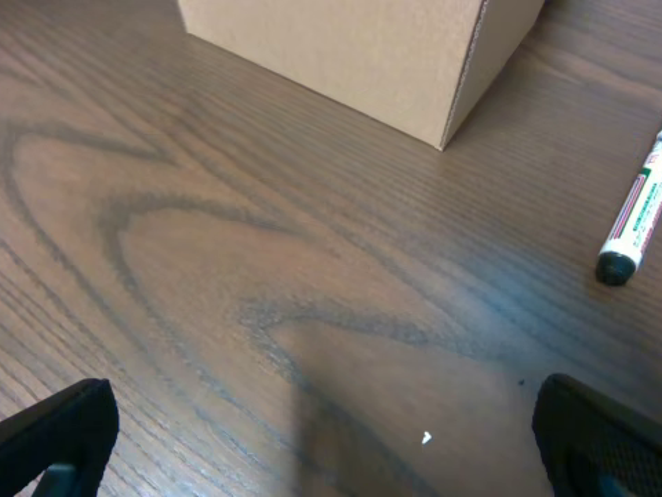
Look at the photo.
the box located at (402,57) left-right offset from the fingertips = Right: 37 millimeters
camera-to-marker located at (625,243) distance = 193 millimeters
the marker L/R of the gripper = Right
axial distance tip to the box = 155 millimeters
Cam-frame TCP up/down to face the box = Up
